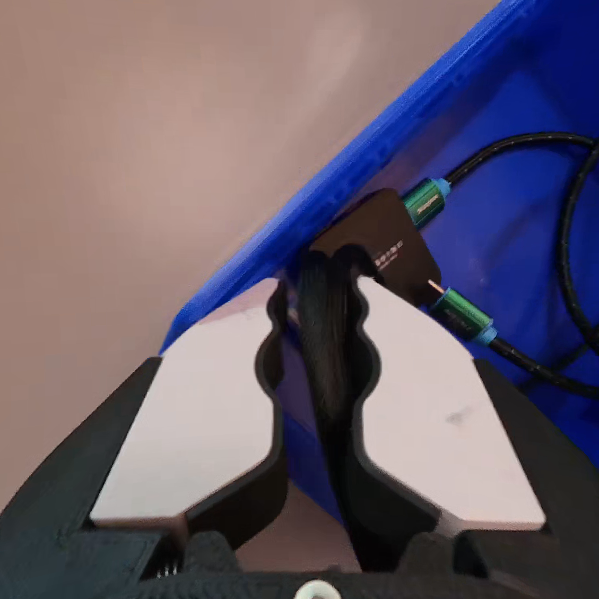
Q: Please determine how far apart the spot at 252,1 and the spot at 167,185 are. (in m) Round it. Number only.
A: 0.11
Q: Please determine how far apart the spot at 567,145 and the spot at 479,168 are. (in m) Round it. Number only.
A: 0.07
Q: Please determine how far apart the spot at 180,104 and the spot at 592,57 are. (in m) Round it. Number only.
A: 0.23
